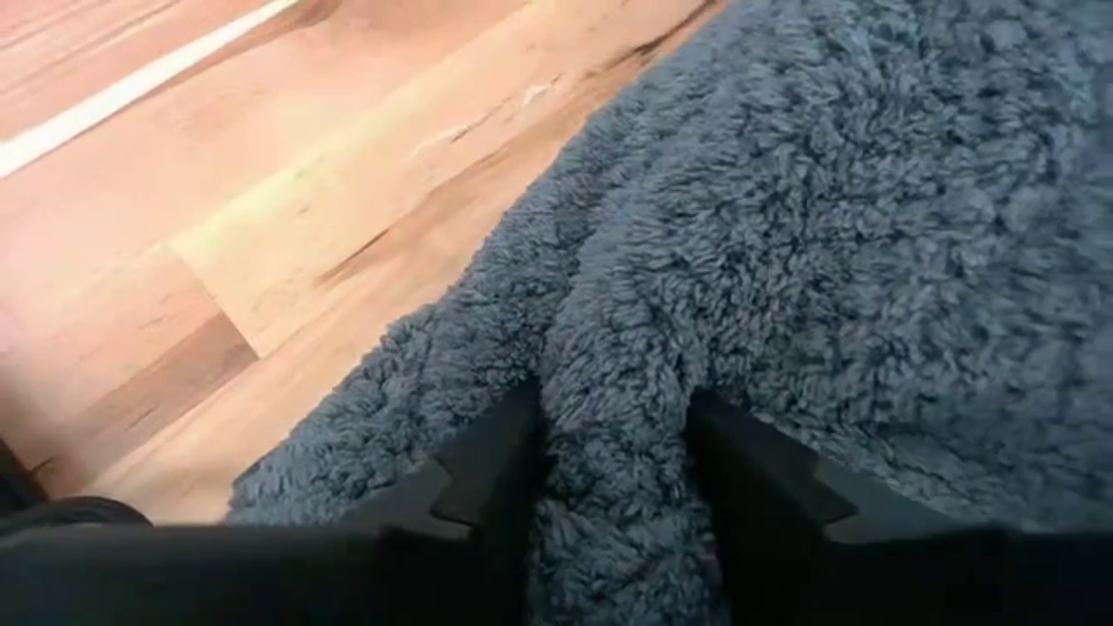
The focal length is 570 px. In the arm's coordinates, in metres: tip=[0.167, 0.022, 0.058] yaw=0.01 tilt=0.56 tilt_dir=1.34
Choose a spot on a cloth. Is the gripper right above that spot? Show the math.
Cloth: pixel (806, 237)
Going straight down, the gripper lands at: (613, 417)
Error right in the image ≈ 0.036 m
Error up in the image ≈ 0.035 m
Image right, in the arm's axes = (cos(yaw), sin(yaw)) = (cos(0.01), sin(0.01)) = (1.000, 0.010)
Image up, in the arm's axes = (-sin(yaw), cos(yaw)) = (-0.010, 1.000)
Move = error right * image right + error up * image up = 0.036 * (1.000, 0.010) + 0.035 * (-0.010, 1.000) = (0.036, 0.035) m
Goal = tip + move = (0.167, 0.022) + (0.036, 0.035) = (0.203, 0.057) m
Distance to move = sqrt(0.036^2 + 0.035^2) = 0.050 m
Lined up (within 0.02 m)? 0.050 >= 0.02, so no
